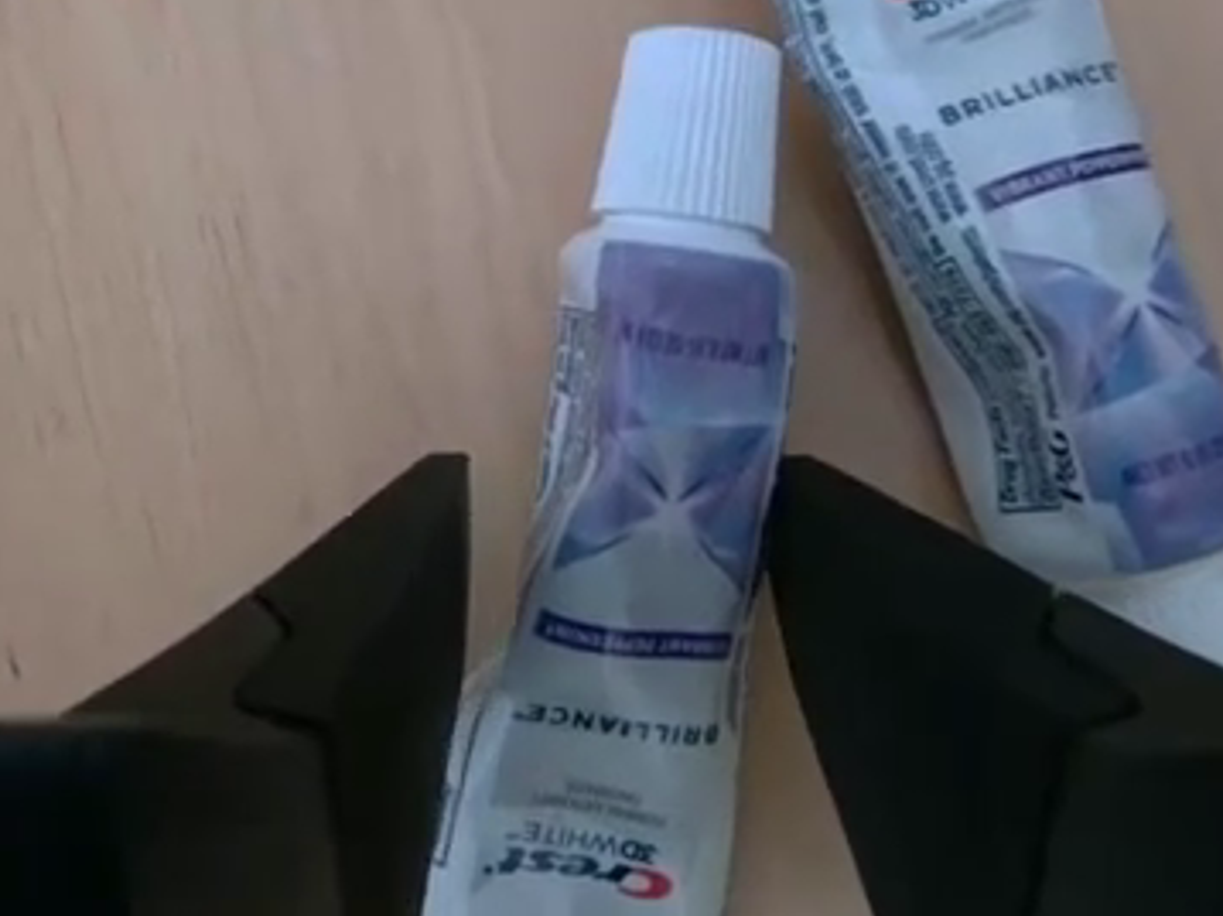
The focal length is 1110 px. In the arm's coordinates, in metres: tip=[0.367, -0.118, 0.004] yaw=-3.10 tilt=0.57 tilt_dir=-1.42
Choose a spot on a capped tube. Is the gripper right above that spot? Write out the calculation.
Capped tube: pixel (674, 452)
Where the gripper would land: (627, 514)
Offset right in the image ~ 0.004 m
Offset up in the image ~ 0.005 m
Image right, in the arm's axes = (cos(yaw), sin(yaw)) = (cos(-3.10), sin(-3.10)) = (-0.999, -0.042)
Image up, in the arm's axes = (-sin(yaw), cos(yaw)) = (0.042, -0.999)
Move = offset right * image right + offset up * image up = 0.004 * (-0.999, -0.042) + 0.005 * (0.042, -0.999) = (-0.004, -0.005) m
Goal = tip + move = (0.367, -0.118) + (-0.004, -0.005) = (0.363, -0.123) m
Distance to move = sqrt((-0.004)**2 + (-0.005)**2) = 0.006 m
Lined up (within 0.02 m)? 0.006 < 0.02, so yes
